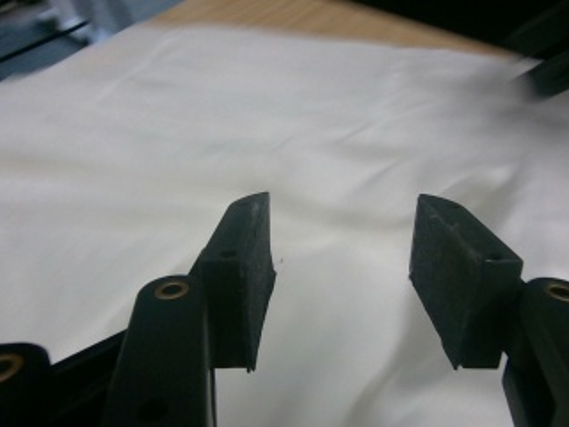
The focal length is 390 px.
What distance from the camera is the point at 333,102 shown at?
13.75 inches

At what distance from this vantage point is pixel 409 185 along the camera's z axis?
0.281 m

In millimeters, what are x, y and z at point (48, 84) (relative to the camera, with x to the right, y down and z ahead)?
(-233, -128, 393)

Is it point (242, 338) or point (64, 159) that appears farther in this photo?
point (64, 159)

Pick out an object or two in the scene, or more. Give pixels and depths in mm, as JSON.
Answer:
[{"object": "white cloth", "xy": [153, 132], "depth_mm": 338}]

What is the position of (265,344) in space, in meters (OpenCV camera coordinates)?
(-0.010, 0.073, 0.216)

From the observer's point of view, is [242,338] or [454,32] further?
[454,32]

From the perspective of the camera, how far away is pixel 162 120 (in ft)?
1.139

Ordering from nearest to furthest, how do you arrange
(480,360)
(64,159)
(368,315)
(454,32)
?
(480,360) → (368,315) → (64,159) → (454,32)

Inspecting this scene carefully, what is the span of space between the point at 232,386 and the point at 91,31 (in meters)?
1.797

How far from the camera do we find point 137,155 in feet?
1.052

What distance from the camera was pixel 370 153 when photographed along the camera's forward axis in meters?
0.305

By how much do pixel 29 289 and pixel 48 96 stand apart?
0.706 feet

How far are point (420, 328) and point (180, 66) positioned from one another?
33.7 cm

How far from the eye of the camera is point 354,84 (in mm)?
364

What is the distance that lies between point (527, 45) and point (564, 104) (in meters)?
0.080

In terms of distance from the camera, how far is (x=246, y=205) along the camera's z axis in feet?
0.327

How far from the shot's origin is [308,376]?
0.669 ft
